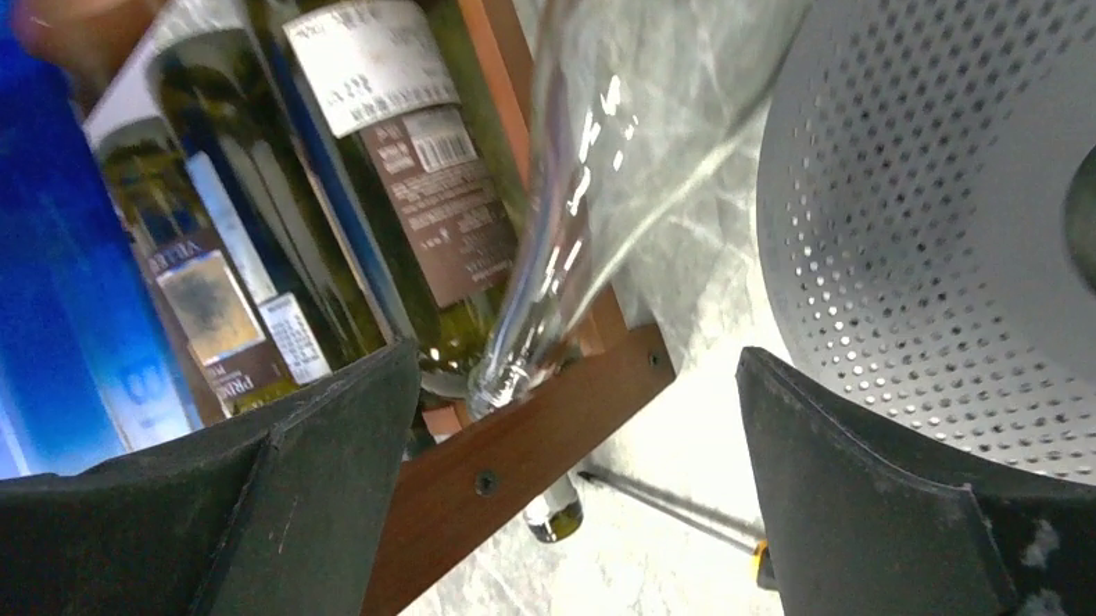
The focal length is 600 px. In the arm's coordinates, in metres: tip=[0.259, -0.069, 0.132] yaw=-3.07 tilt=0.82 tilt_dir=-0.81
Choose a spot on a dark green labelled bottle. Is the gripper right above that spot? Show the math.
Dark green labelled bottle: at (344, 40)
Going straight down, the gripper lands at: (758, 258)
Offset right in the image ~ -0.144 m
Offset up in the image ~ 0.087 m
Image right, in the arm's axes = (cos(yaw), sin(yaw)) = (cos(-3.07), sin(-3.07)) = (-0.997, -0.072)
Image up, in the arm's axes = (-sin(yaw), cos(yaw)) = (0.072, -0.997)
Move = offset right * image right + offset up * image up = -0.144 * (-0.997, -0.072) + 0.087 * (0.072, -0.997) = (0.150, -0.076) m
New position = tip + move = (0.259, -0.069) + (0.150, -0.076) = (0.409, -0.145) m
Length of the move = sqrt(0.150**2 + (-0.076)**2) = 0.168 m
Lined up (within 0.02 m)? 0.168 >= 0.02, so no
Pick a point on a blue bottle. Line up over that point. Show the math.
Blue bottle: at (96, 400)
Going straight down, the gripper lands at: (758, 258)
Offset right in the image ~ -0.210 m
Offset up in the image ~ -0.053 m
Image right, in the arm's axes = (cos(yaw), sin(yaw)) = (cos(-3.07), sin(-3.07)) = (-0.997, -0.072)
Image up, in the arm's axes = (-sin(yaw), cos(yaw)) = (0.072, -0.997)
Move = offset right * image right + offset up * image up = -0.210 * (-0.997, -0.072) + (-0.053) * (0.072, -0.997) = (0.206, 0.068) m
New position = tip + move = (0.259, -0.069) + (0.206, 0.068) = (0.465, -0.001) m
Length of the move = sqrt(0.206**2 + 0.068**2) = 0.217 m
Lined up to begin with (within 0.02 m)? 0.217 >= 0.02, so no
